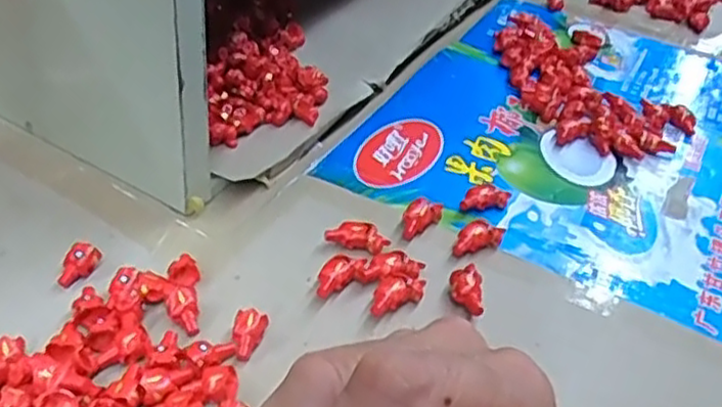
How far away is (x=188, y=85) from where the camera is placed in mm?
395

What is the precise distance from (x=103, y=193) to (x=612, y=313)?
0.323 m

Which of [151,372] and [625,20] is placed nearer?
[151,372]

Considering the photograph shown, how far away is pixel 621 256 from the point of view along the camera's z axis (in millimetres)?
452

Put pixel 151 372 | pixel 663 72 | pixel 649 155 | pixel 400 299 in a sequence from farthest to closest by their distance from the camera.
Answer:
pixel 663 72, pixel 649 155, pixel 400 299, pixel 151 372

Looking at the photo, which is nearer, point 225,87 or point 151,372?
point 151,372

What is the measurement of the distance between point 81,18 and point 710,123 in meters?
0.492

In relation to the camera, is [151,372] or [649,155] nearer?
[151,372]

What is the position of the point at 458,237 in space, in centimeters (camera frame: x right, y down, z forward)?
(6.0, 2.1, 43.6)

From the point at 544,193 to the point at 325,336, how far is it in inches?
8.15

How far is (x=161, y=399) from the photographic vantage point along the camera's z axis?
327 millimetres

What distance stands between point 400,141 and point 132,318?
0.805 feet

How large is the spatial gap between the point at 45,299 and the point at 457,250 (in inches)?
9.28

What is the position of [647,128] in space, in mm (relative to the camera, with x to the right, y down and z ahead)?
(230, -60, 566)

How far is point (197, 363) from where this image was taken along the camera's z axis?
341mm

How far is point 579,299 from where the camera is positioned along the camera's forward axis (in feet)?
1.373

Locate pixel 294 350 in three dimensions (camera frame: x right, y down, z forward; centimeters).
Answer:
(-3.5, 7.7, 37.0)

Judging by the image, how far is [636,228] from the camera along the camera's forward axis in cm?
47.7

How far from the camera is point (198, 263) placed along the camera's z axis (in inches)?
16.18

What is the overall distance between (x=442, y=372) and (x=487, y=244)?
0.289 m

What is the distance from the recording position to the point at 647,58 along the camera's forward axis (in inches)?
26.86

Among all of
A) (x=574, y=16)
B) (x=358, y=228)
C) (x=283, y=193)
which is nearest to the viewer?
(x=358, y=228)

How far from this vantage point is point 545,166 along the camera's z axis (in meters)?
0.521
